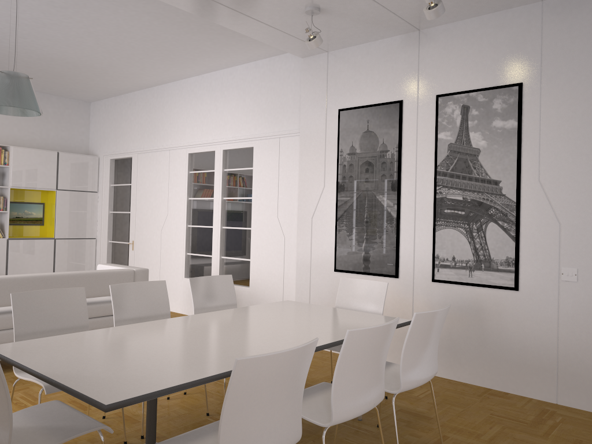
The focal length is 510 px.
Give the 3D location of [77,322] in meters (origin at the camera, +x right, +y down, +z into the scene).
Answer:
(-1.46, 0.74, 3.42)

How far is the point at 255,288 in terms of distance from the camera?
6607mm

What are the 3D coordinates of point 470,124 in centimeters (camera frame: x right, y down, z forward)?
(159, -79, 465)

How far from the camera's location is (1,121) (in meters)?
8.34

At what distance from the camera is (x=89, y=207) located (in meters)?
9.10

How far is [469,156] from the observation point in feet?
15.3

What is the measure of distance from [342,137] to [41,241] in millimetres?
5683

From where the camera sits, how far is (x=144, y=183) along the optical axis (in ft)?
27.2

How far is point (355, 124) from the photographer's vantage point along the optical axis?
17.9 ft

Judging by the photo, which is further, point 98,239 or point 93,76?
point 98,239

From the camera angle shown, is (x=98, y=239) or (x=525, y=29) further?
(x=98, y=239)

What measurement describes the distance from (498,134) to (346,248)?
191cm

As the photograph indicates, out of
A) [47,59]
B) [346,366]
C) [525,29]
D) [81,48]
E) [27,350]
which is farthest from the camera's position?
[47,59]

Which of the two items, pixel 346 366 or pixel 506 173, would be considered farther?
pixel 506 173

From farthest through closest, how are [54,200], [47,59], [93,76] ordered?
[54,200] > [93,76] > [47,59]

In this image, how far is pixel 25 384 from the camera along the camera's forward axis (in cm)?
427

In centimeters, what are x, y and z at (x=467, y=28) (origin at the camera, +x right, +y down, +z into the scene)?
(158, -168, 472)

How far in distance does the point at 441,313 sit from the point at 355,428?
1.11 m

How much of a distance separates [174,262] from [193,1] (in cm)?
425

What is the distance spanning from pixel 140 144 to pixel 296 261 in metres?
3.79

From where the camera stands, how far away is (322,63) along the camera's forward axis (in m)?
5.80

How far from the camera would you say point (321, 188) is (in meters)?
5.75

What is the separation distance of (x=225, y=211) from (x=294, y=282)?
5.14 feet
